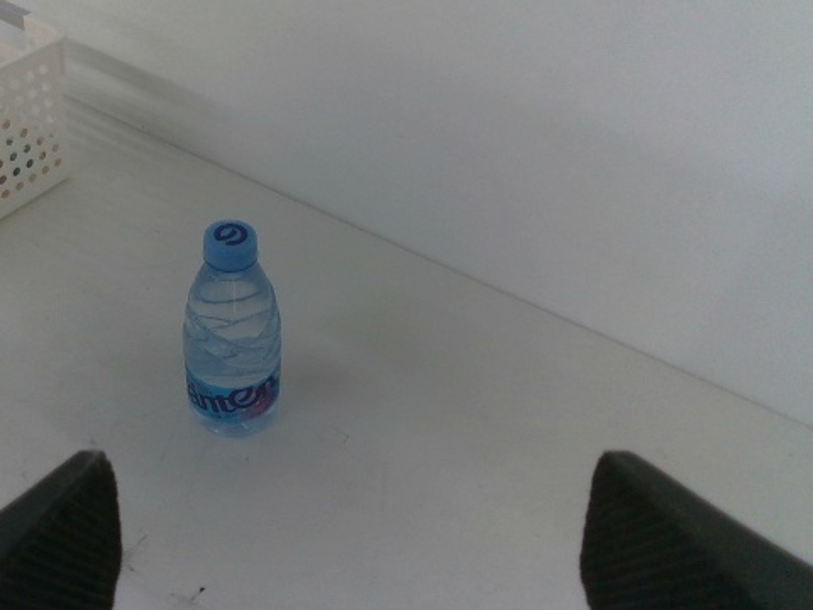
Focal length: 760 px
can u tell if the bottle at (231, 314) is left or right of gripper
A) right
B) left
B
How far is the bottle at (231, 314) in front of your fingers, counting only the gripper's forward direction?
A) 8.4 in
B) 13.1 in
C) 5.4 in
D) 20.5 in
B
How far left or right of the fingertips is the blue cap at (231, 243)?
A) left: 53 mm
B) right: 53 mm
A
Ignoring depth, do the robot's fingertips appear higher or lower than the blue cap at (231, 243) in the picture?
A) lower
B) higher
A
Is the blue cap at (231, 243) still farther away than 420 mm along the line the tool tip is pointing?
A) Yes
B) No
B
